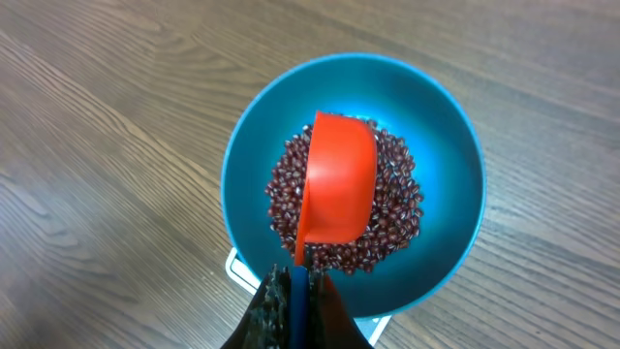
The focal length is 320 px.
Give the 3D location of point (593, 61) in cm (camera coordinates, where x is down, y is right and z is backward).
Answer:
(-9.1, 23.4, -25.5)

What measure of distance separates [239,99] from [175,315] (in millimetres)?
243

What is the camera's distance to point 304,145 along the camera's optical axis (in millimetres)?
264

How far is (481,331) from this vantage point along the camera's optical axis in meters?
0.251

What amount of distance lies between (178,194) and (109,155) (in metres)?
0.119

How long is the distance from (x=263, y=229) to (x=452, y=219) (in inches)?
5.33

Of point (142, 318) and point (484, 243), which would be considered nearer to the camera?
point (484, 243)

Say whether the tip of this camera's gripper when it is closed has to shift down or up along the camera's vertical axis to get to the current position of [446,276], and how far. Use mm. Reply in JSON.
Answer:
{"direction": "down", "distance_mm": 22}

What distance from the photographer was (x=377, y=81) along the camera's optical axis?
22.4 centimetres

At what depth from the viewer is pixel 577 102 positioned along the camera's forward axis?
0.255m

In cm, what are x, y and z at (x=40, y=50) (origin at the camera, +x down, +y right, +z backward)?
(-18.0, -39.4, -45.9)

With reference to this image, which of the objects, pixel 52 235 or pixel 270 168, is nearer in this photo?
pixel 270 168

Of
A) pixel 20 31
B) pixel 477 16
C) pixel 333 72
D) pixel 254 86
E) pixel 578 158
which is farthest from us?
pixel 20 31

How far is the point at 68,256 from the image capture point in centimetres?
38.8

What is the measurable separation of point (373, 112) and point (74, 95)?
41.3cm

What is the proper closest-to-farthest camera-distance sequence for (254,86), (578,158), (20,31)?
1. (578,158)
2. (254,86)
3. (20,31)

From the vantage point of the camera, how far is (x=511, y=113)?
267 millimetres

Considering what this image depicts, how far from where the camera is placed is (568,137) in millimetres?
253

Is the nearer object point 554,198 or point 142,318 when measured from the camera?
point 554,198

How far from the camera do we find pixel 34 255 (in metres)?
0.406

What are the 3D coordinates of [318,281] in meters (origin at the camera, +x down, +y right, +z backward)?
(0.029, 0.003, -0.083)

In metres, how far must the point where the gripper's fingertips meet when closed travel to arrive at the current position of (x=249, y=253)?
0.129

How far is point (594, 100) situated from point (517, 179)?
0.283ft

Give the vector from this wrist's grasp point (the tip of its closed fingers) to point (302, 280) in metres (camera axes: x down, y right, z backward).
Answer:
(-0.006, -0.001, 0.011)

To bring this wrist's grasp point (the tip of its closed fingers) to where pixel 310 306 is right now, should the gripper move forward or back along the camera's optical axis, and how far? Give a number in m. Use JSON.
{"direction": "back", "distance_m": 0.018}

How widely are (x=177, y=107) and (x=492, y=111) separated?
0.331m

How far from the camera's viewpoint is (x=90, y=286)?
372mm
